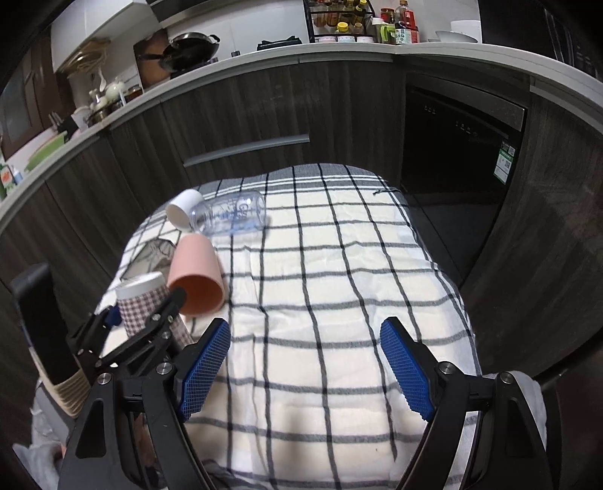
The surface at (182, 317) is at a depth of 28 centimeters.
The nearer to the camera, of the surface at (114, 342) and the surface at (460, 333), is the surface at (460, 333).
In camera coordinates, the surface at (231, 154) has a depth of 92 centimeters.
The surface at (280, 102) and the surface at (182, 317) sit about 85 centimeters from each other.
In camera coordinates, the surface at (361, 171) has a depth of 49 centimeters.
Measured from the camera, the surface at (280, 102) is 76 centimeters away.
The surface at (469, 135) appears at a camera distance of 41 centimeters.
